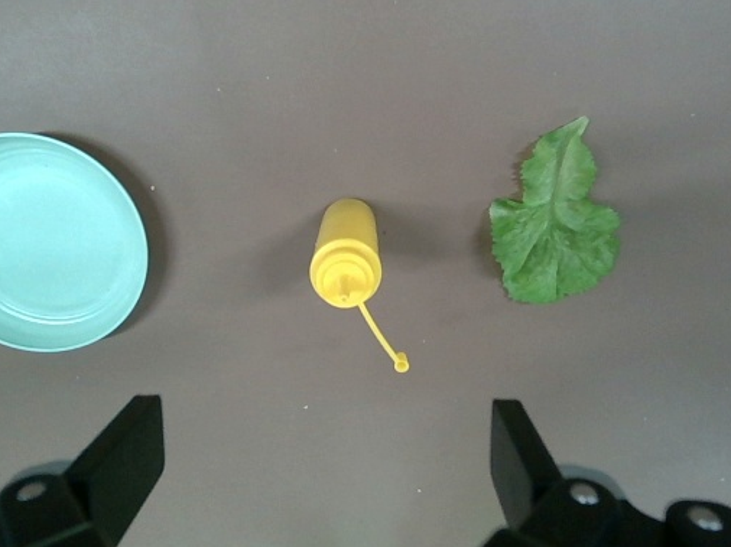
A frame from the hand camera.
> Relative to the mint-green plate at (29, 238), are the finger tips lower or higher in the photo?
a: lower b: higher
a
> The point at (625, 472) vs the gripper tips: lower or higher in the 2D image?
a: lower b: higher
a
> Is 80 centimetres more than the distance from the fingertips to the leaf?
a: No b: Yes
b
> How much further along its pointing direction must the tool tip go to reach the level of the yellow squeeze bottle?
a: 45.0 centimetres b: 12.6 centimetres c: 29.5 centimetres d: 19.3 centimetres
d
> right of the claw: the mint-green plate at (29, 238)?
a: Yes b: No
b
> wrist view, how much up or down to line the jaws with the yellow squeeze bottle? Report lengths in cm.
0.3 centimetres up
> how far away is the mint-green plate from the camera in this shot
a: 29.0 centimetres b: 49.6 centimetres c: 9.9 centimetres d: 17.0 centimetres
b
